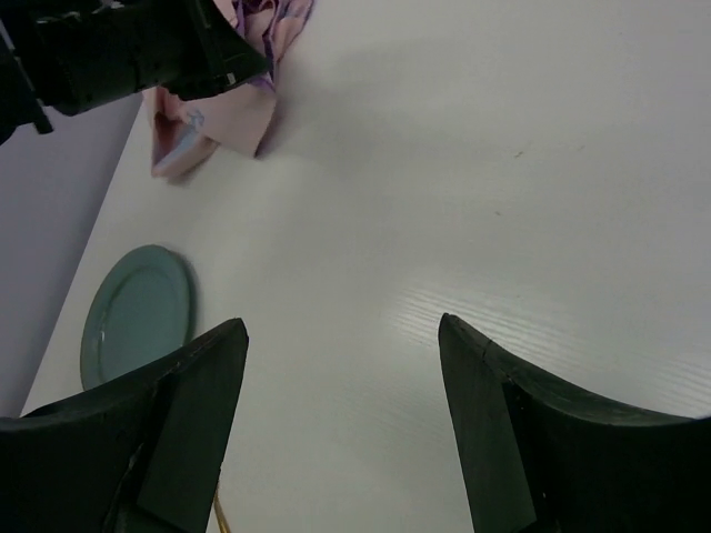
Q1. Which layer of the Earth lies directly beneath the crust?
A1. The mantle lies directly beneath the Earth's crust.

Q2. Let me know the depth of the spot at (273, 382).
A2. 0.417 m

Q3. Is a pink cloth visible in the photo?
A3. Yes, it is.

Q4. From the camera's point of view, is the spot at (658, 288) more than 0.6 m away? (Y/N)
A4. N

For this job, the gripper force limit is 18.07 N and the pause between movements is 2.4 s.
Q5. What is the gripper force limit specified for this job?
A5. The gripper force limit is 18.07 N.

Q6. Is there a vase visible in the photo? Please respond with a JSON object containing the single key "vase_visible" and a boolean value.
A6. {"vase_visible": false}

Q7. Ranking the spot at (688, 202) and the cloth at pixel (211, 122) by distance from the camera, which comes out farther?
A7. the cloth at pixel (211, 122)

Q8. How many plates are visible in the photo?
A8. One plate

